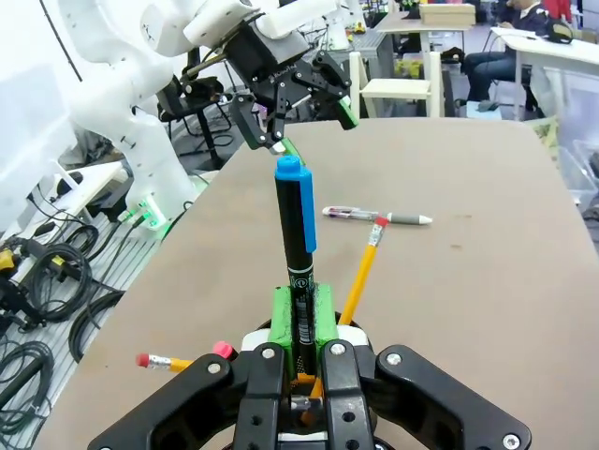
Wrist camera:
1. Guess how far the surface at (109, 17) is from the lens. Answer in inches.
20.3 in
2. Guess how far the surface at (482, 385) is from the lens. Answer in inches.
9.1 in
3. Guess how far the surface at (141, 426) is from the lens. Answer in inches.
2.7 in
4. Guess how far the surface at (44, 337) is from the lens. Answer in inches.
22.4 in
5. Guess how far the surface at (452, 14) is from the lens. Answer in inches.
61.4 in
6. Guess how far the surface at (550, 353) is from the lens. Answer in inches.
9.0 in
